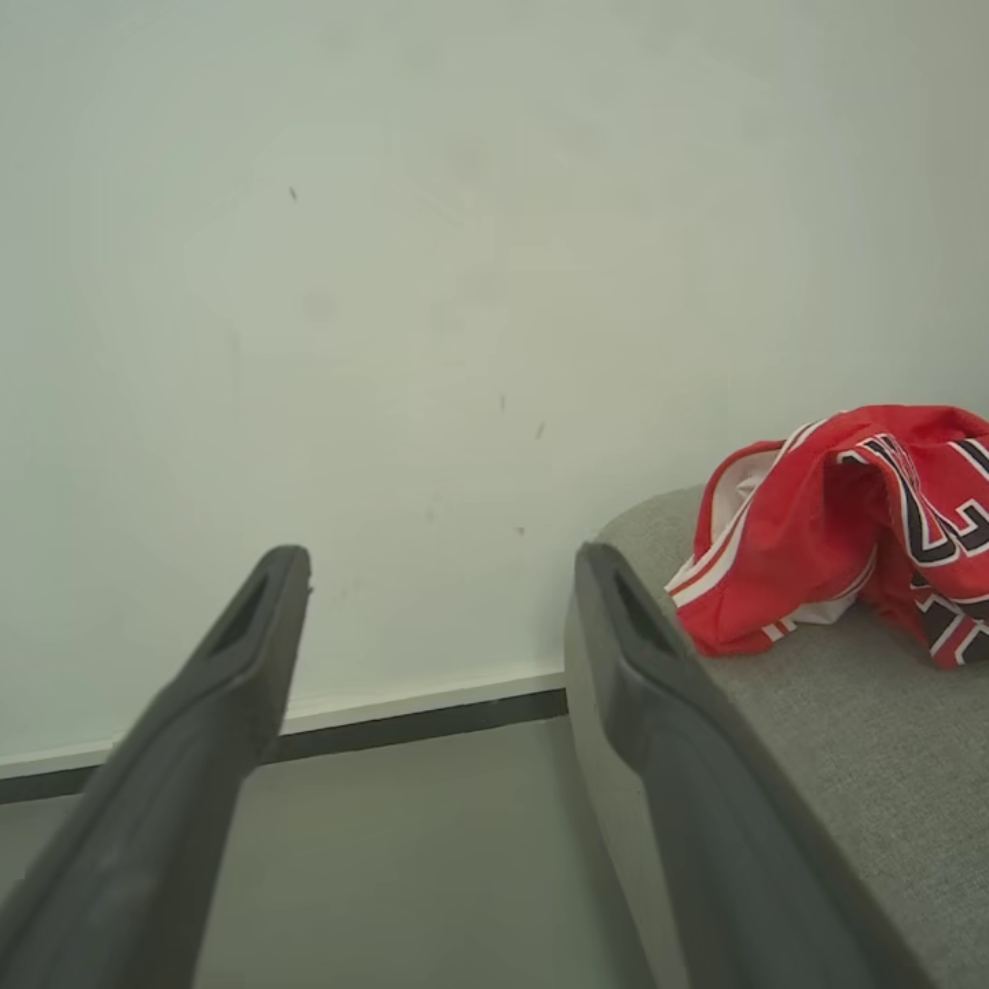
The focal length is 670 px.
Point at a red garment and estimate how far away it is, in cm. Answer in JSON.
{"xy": [894, 510], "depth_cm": 26.4}
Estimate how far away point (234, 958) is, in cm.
59.7
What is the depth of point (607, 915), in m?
0.579
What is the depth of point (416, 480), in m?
0.660
